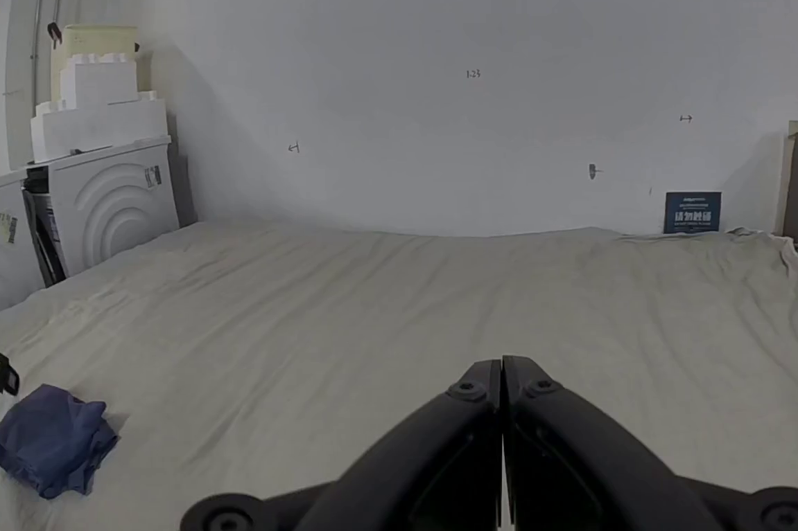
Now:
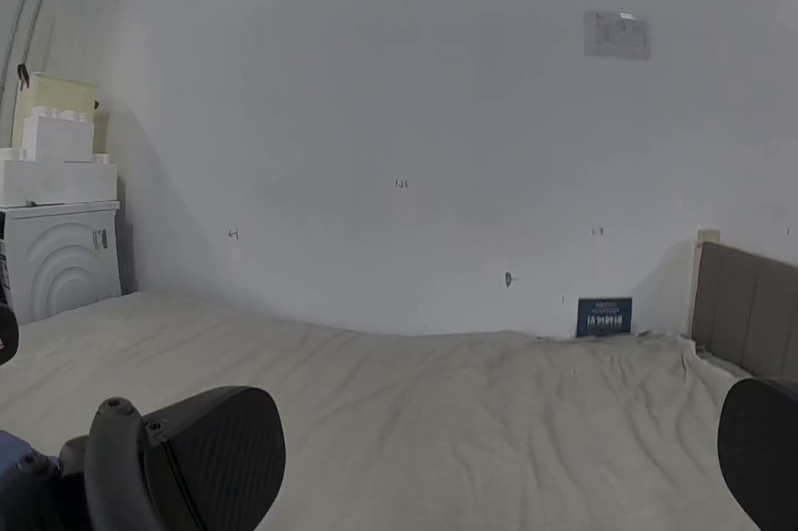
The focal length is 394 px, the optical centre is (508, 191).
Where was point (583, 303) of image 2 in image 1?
[670, 197]
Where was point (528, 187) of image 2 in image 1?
[611, 72]
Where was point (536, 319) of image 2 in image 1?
[621, 215]
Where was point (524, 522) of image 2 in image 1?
[647, 430]
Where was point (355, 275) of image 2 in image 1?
[427, 176]
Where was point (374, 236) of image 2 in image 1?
[446, 132]
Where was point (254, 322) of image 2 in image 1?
[322, 236]
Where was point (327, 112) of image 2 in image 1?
[386, 8]
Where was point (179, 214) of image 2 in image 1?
[235, 137]
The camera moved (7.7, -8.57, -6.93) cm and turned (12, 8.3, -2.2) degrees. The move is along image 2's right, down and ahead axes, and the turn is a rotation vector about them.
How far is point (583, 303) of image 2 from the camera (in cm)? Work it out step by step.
In image 1: (670, 197)
Lens distortion: too large to triangulate
Depth by eye ≈ 120.1 cm
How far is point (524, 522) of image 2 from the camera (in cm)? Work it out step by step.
In image 1: (647, 430)
Lens distortion: too large to triangulate
Depth by eye ≈ 41.3 cm
